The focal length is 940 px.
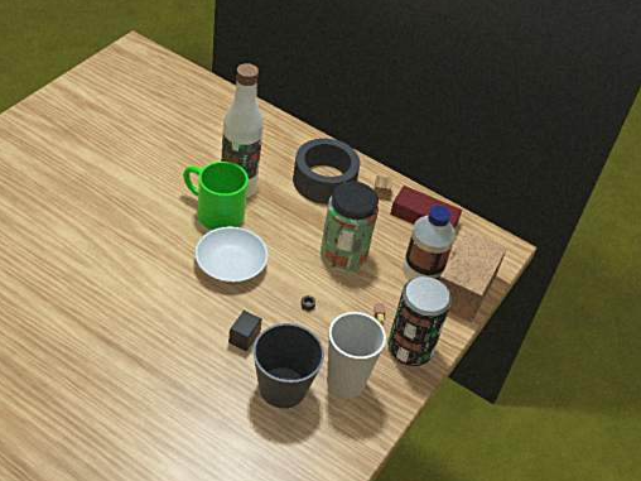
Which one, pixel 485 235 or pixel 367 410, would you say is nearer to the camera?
pixel 367 410

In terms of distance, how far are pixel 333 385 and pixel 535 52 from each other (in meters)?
0.713

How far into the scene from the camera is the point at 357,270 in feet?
4.643

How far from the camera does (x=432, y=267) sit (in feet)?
4.522

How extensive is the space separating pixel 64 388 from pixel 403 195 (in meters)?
0.598

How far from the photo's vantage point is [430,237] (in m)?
1.345

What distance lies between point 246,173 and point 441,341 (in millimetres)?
392

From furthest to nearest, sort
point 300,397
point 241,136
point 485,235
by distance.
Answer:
point 485,235 → point 241,136 → point 300,397

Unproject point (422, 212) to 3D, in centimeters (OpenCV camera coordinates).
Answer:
(15.9, -4.3, 147.3)

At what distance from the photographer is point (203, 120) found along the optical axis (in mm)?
1602

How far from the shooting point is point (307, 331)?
1.227m

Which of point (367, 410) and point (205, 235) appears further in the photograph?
point (205, 235)

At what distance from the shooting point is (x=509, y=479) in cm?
209.4

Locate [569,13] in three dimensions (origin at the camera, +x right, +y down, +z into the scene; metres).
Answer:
(0.405, -0.369, 1.521)

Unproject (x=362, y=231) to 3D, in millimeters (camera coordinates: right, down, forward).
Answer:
(60, -13, 1345)

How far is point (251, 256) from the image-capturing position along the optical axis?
1401 millimetres

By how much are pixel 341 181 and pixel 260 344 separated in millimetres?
357

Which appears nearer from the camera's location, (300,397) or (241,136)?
(300,397)

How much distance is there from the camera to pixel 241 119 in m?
1.375

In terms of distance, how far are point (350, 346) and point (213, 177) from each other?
1.182 ft

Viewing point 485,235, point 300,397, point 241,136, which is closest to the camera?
point 300,397

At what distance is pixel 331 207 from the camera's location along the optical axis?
1.345 m

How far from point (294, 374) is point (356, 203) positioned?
0.833ft
